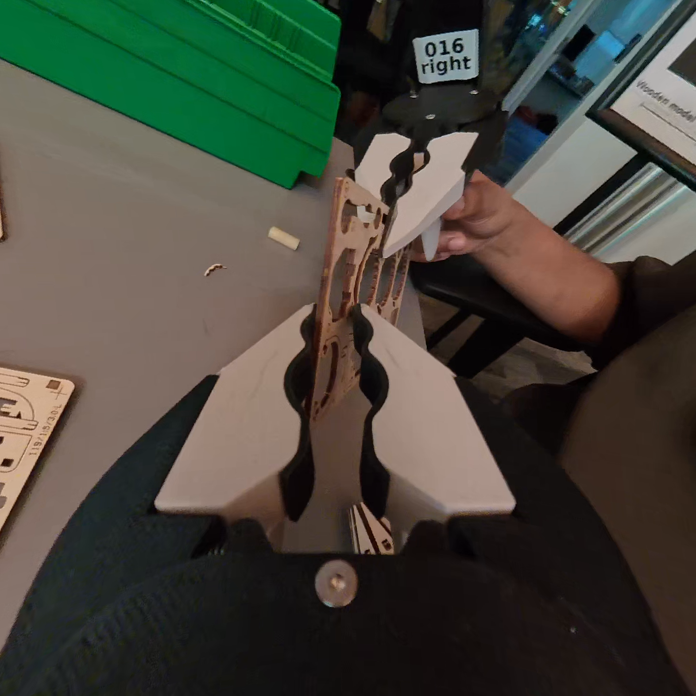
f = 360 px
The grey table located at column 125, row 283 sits eight inches from the camera.
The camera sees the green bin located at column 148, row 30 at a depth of nine inches.
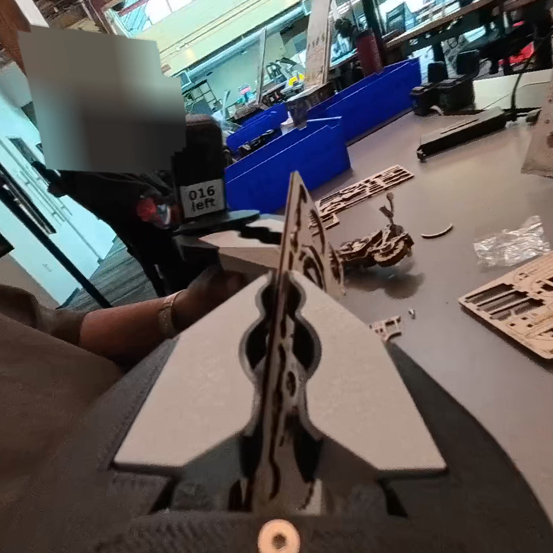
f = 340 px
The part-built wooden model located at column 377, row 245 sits fifteen inches from the camera.
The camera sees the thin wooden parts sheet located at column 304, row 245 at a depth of seven inches.
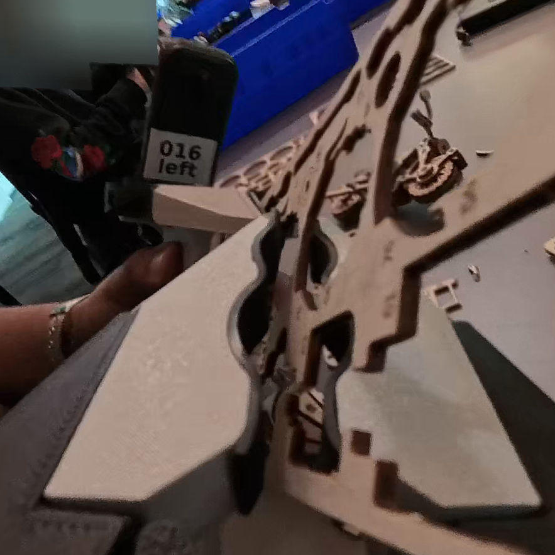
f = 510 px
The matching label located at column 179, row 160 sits twelve inches from the camera.
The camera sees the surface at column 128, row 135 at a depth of fifty-one inches.
